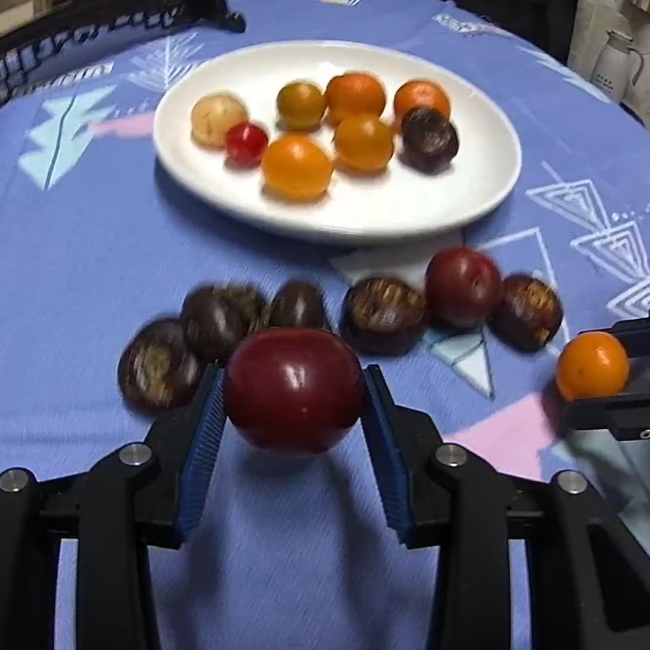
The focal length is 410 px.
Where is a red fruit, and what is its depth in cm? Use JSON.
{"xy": [295, 386], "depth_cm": 9.8}
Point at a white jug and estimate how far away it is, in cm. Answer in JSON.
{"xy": [613, 64], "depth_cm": 94.3}
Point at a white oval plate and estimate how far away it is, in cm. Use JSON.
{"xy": [400, 204], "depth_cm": 23.9}
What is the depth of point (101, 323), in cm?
19.1
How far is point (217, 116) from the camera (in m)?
0.25
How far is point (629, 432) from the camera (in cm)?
11.3
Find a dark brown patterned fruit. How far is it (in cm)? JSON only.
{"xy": [385, 313], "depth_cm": 17.3}
